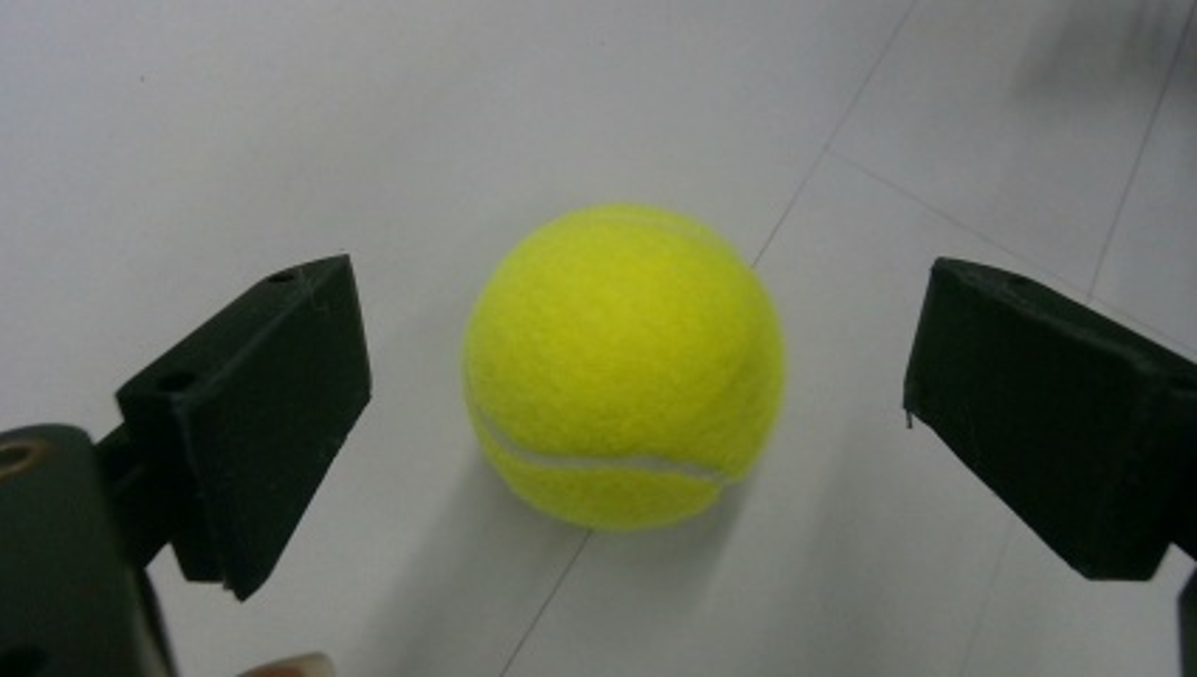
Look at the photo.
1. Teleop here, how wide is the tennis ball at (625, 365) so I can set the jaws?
5.9cm
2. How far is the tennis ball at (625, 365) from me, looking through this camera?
9.9cm
